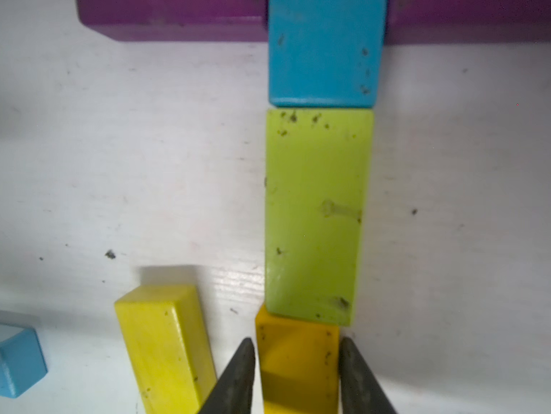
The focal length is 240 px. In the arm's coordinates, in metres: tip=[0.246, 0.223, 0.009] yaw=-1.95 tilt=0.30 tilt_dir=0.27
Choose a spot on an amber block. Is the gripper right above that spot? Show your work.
Amber block: pixel (298, 381)
Spot straight below the gripper: (292, 352)
Gap right in the picture ≈ 0.004 m
Gap up in the picture ≈ -0.003 m
Picture right, in the arm's axes = (cos(yaw), sin(yaw)) = (cos(-1.95), sin(-1.95)) = (-0.370, -0.929)
Picture up, in the arm's axes = (-sin(yaw), cos(yaw)) = (0.929, -0.370)
Move = gap right × picture right + gap up × picture up = 0.004 × (-0.370, -0.929) + (-0.003) × (0.929, -0.370) = (-0.004, -0.003) m
Target = tip + move = (0.246, 0.223) + (-0.004, -0.003) = (0.242, 0.220) m
Distance to move = √((-0.004)² + (-0.003)²) = 0.005 m
Lined up (within 0.02 m)? 0.005 < 0.02, so yes
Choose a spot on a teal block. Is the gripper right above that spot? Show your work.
Teal block: pixel (322, 55)
Spot straight below the gripper: (292, 352)
Gap right in the picture ≈ 0.009 m
Gap up in the picture ≈ 0.093 m
Picture right, in the arm's axes = (cos(yaw), sin(yaw)) = (cos(-1.95), sin(-1.95)) = (-0.370, -0.929)
Picture up, in the arm's axes = (-sin(yaw), cos(yaw)) = (0.929, -0.370)
Move = gap right × picture right + gap up × picture up = 0.009 × (-0.370, -0.929) + 0.093 × (0.929, -0.370) = (0.083, -0.043) m
Target = tip + move = (0.246, 0.223) + (0.083, -0.043) = (0.329, 0.180) m
Distance to move = √(0.083² + (-0.043)²) = 0.093 m
Lined up (within 0.02 m)? 0.093 ≥ 0.02, so no
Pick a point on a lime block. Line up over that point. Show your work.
Lime block: pixel (315, 215)
Spot straight below the gripper: (292, 352)
Gap right in the picture ≈ 0.009 m
Gap up in the picture ≈ 0.054 m
Picture right, in the arm's axes = (cos(yaw), sin(yaw)) = (cos(-1.95), sin(-1.95)) = (-0.370, -0.929)
Picture up, in the arm's axes = (-sin(yaw), cos(yaw)) = (0.929, -0.370)
Move = gap right × picture right + gap up × picture up = 0.009 × (-0.370, -0.929) + 0.054 × (0.929, -0.370) = (0.047, -0.028) m
Target = tip + move = (0.246, 0.223) + (0.047, -0.028) = (0.293, 0.195) m
Distance to move = √(0.047² + (-0.028)²) = 0.055 m
Lined up already (within 0.02 m)? 0.055 ≥ 0.02, so no
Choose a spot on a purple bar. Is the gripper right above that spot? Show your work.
Purple bar: pixel (169, 17)
Spot straight below the gripper: (292, 352)
Gap right in the picture ≈ -0.034 m
Gap up in the picture ≈ 0.105 m
Picture right, in the arm's axes = (cos(yaw), sin(yaw)) = (cos(-1.95), sin(-1.95)) = (-0.370, -0.929)
Picture up, in the arm's axes = (-sin(yaw), cos(yaw)) = (0.929, -0.370)
Move = gap right × picture right + gap up × picture up = -0.034 × (-0.370, -0.929) + 0.105 × (0.929, -0.370) = (0.110, -0.007) m
Target = tip + move = (0.246, 0.223) + (0.110, -0.007) = (0.356, 0.216) m
Distance to move = √(0.110² + (-0.007)²) = 0.110 m
Lined up (within 0.02 m)? 0.110 ≥ 0.02, so no
